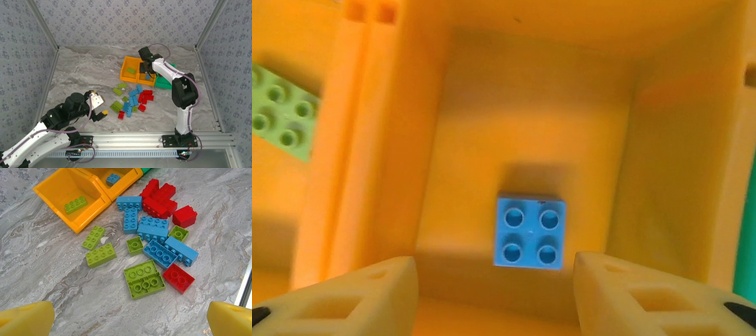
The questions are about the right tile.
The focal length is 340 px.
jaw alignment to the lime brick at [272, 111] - left 11.0 cm / up 1.6 cm
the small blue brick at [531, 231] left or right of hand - right
